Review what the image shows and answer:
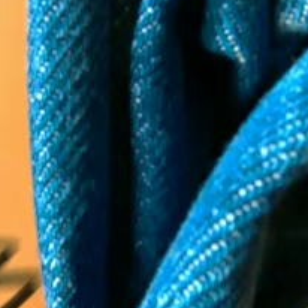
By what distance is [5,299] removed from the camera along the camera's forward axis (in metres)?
0.43

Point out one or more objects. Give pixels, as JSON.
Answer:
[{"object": "denim", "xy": [157, 205]}]

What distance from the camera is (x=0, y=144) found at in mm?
957

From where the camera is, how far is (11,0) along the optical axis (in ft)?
3.06

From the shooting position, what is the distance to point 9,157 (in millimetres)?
966
